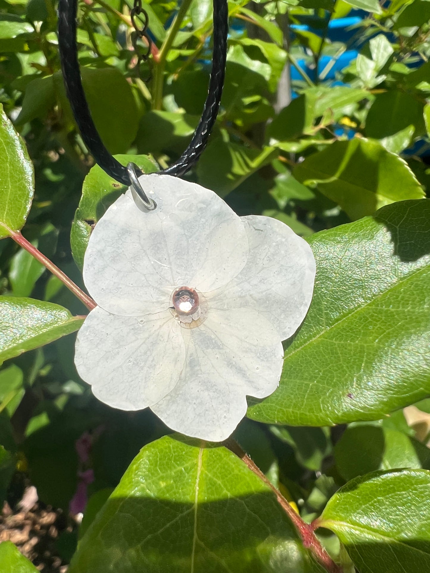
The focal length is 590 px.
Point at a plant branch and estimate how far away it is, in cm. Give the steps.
Pixel: (53, 269)
Opposite edges: (9, 229), (95, 307)
Size in pixels = √((95 − 9)² + (307 − 229)²) = 116 px
Actual size ≈ 1.9 cm
Depth = focal length × actual size ÷ size in pixels = 590 × 1.9 ÷ 116 = 9.7 cm
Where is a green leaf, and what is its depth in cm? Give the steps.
Pixel: (359, 176)
Opposite edges: (296, 166), (421, 188)
Size in pixels = √((421 − 296)² + (188 − 166)²) = 127 px
Actual size ≈ 2.9 cm
Depth = focal length × actual size ÷ size in pixels = 590 × 2.9 ÷ 127 = 13.5 cm
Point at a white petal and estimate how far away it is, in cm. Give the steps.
Pixel: (163, 247)
Opposite edges: (84, 279), (237, 216)
Size in pixels = √((237 − 84)² + (279 − 216)²) = 165 px
Actual size ≈ 2.2 cm
Depth = focal length × actual size ÷ size in pixels = 590 × 2.2 ÷ 165 = 7.9 cm
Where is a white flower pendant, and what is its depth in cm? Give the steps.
Pixel: (189, 307)
Opposite edges: (168, 426), (212, 192)
Size in pixels = √((212 − 168)² + (426 − 192)²) = 238 px
Actual size ≈ 3.3 cm
Depth = focal length × actual size ÷ size in pixels = 590 × 3.3 ÷ 238 = 8.2 cm
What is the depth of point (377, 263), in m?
0.091
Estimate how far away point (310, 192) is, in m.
0.164
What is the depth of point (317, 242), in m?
0.093
